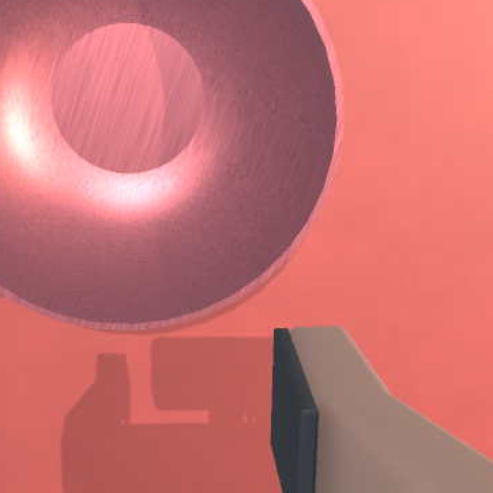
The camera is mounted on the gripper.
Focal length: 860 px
Query: By how much should the gripper move forward to bring its tips level with the bowl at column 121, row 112?
1) 0.45 meters
2) 0.26 meters
Result: 2
Query: By how much should the gripper move forward to bring its tips level with the spot at column 304, row 164?
1) 0.07 meters
2) 0.13 meters
3) 0.22 meters
Result: 3
Query: By how much should the gripper move forward to bring its tips level with the spot at column 249, row 305?
1) 1.00 meters
2) 1.93 meters
3) 0.27 meters
4) 0.51 meters
Result: 3
Query: By how much should the gripper move forward to bring its tips level with the spot at column 478, row 296?
1) 0.26 meters
2) 0.17 meters
Result: 1
Query: The spot at column 249, row 305 left of the gripper?
1) No
2) Yes
Result: 1
Query: So is the spot at column 478, row 296 left of the fingers, or right of them?
1) left
2) right
Result: 2
